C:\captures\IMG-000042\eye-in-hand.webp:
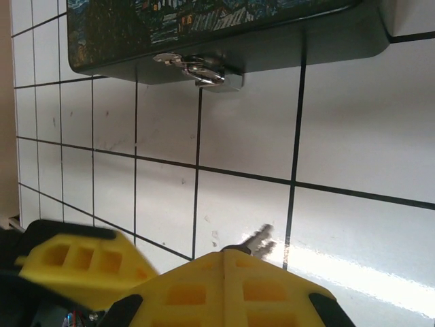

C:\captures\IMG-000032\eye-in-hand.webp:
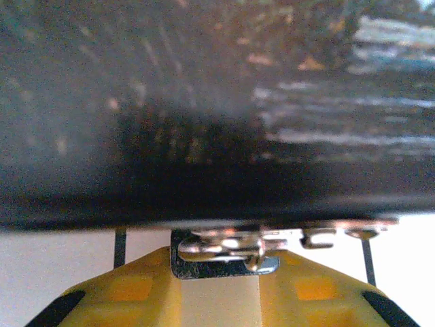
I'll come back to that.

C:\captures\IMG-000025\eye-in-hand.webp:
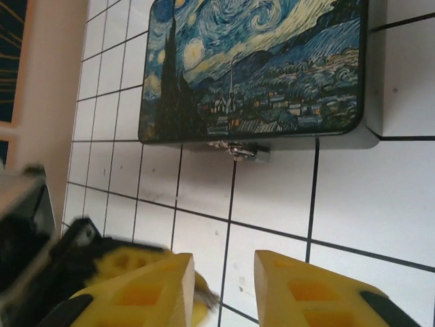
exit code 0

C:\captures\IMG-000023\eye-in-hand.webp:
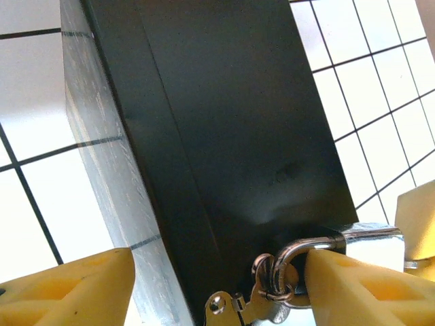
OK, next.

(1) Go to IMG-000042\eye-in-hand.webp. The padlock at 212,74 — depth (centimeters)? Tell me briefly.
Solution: 20.0 centimeters, roughly.
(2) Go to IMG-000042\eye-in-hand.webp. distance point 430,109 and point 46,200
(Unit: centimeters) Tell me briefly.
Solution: Around 57.4 centimeters, point to point.
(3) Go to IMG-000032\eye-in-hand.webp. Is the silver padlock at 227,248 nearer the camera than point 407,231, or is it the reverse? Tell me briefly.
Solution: Going with the silver padlock at 227,248.
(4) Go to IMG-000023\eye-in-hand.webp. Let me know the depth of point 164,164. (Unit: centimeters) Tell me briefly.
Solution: Maybe 7.9 centimeters.
